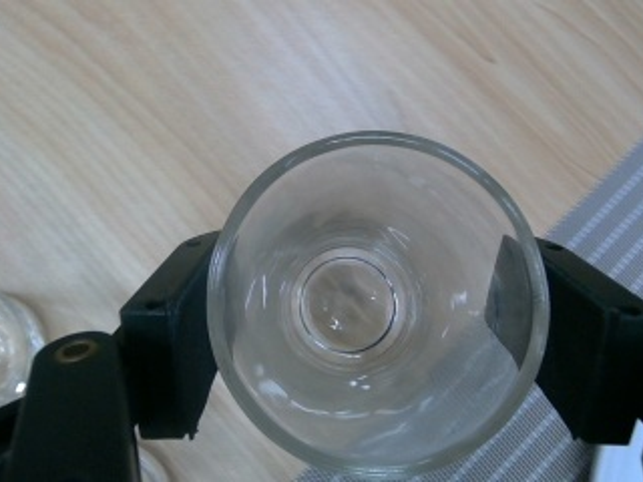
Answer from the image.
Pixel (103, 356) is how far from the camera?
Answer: 6.5 centimeters
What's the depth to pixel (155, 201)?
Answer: 21.3 centimeters
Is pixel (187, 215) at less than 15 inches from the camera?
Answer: yes
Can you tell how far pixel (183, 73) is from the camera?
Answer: 22.5 centimeters
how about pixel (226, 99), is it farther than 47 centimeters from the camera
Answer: no
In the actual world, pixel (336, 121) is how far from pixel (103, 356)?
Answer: 18.4 centimeters
